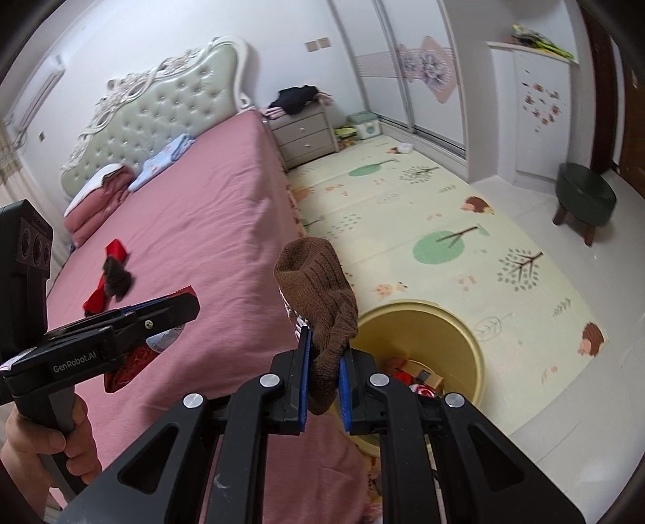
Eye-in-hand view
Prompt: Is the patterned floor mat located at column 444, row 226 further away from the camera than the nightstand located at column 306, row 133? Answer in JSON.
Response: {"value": false}

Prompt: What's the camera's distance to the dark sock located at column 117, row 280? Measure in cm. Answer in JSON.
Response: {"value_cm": 32.1}

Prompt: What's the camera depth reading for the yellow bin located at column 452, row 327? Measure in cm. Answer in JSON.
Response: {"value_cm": 39.9}

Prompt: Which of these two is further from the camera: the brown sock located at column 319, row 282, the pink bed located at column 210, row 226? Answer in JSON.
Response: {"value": "pink bed"}

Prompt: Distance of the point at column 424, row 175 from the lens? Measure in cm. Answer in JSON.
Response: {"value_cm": 116.4}

